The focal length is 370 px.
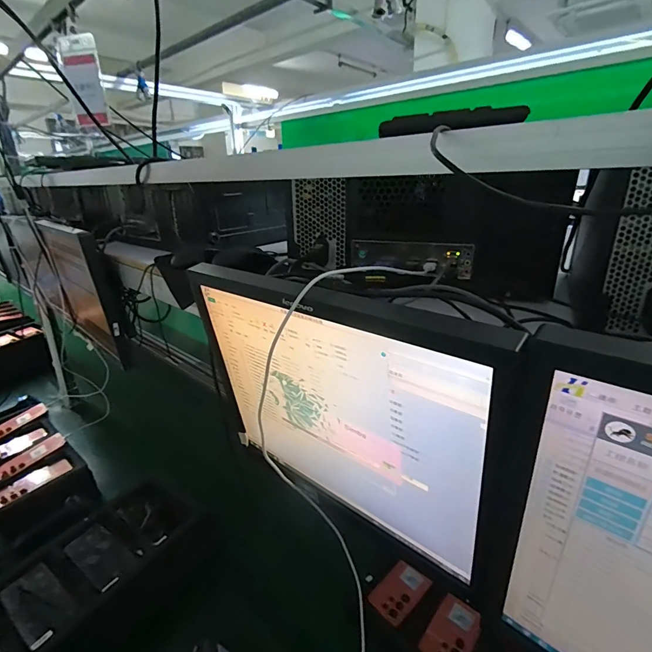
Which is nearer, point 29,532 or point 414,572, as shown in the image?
point 414,572

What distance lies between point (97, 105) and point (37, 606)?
85.7 centimetres

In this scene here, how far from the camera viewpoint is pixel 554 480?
9.97 inches

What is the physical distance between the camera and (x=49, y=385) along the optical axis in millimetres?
1594

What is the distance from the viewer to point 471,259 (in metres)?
0.461

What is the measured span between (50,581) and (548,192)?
3.381ft

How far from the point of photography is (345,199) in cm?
49.5

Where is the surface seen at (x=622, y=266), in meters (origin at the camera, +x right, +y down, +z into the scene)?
(0.248, -0.050, 0.311)

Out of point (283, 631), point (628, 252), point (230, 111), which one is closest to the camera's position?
point (628, 252)

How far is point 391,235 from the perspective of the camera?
0.490m

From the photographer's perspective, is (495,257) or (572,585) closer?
(572,585)

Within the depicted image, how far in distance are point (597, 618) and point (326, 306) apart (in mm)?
304

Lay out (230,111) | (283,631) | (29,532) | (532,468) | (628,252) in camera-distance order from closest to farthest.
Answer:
(532,468) < (628,252) < (283,631) < (29,532) < (230,111)

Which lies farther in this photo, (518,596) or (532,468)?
(518,596)

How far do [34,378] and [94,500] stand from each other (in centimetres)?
92.7

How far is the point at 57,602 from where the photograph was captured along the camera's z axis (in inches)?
26.19

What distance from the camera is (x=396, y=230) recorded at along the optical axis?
486 millimetres

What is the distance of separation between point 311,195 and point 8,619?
35.09 inches

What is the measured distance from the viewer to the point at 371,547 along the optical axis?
2.594ft

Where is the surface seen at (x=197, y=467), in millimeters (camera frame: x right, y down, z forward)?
(-297, 325, 854)

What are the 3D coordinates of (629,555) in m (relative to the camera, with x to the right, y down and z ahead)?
(0.192, 0.145, 0.239)

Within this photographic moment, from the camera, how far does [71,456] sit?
1049 millimetres

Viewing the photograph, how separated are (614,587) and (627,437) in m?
0.122
